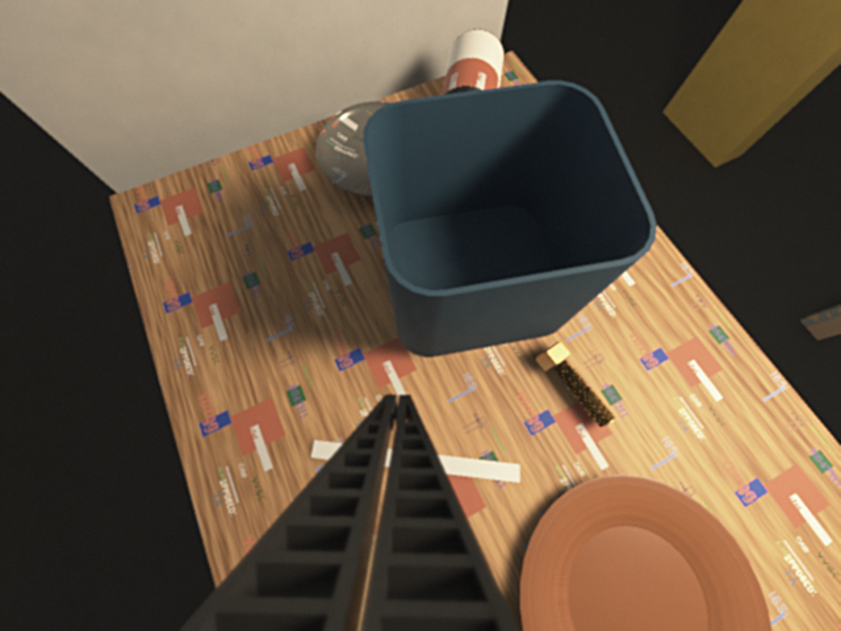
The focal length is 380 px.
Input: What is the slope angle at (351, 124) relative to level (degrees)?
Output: 28 degrees
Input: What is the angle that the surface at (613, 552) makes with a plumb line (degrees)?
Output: 90 degrees
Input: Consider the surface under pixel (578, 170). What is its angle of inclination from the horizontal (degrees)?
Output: 90 degrees
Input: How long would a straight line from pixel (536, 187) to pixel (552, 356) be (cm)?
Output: 19.7 centimeters
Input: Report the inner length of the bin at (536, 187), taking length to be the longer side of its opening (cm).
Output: 19.3 centimeters
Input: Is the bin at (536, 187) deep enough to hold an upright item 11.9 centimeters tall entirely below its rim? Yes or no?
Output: yes
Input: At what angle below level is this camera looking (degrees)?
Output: 70 degrees
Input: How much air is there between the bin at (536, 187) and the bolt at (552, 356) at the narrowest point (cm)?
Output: 1.2 centimeters
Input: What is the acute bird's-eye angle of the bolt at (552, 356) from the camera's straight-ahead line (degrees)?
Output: 36 degrees
